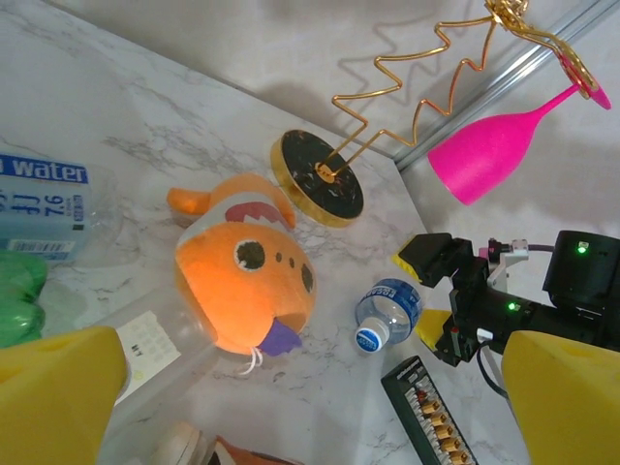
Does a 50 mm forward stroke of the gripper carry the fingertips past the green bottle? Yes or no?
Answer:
No
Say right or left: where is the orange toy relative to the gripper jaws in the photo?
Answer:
Left
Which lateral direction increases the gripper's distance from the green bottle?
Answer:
Right
